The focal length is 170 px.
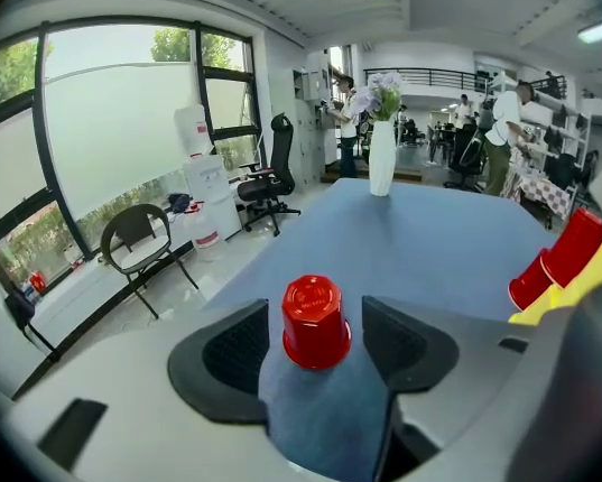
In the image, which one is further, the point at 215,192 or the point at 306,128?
the point at 306,128

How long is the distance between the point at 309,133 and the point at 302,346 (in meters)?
2.826

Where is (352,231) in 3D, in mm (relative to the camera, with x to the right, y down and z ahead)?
(105, -18, 335)

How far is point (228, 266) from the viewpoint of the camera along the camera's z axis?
1430 mm

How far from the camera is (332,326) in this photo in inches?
5.01

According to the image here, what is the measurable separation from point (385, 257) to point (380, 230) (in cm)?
8.3

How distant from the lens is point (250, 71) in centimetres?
179.2

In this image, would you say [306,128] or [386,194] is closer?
[386,194]

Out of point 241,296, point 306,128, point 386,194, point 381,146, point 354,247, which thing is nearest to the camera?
point 241,296

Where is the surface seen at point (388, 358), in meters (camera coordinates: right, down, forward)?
(0.039, 0.056, 0.066)

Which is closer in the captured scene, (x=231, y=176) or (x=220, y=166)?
(x=220, y=166)

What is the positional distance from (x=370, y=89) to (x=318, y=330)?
0.474 m

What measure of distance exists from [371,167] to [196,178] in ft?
4.828

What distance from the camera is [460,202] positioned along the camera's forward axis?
37.5 centimetres

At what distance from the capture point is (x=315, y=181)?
9.271ft

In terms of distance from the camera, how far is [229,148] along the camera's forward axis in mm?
2198

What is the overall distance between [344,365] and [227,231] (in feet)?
5.596

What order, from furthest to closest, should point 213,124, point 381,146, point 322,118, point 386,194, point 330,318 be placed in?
point 322,118, point 213,124, point 386,194, point 381,146, point 330,318

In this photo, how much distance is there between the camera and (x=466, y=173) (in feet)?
5.854

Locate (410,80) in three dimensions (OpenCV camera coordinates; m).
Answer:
(3.872, -5.668, 3.660)

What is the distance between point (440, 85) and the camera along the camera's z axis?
3.216 m

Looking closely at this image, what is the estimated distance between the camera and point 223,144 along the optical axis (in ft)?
6.848

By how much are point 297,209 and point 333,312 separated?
6.887ft
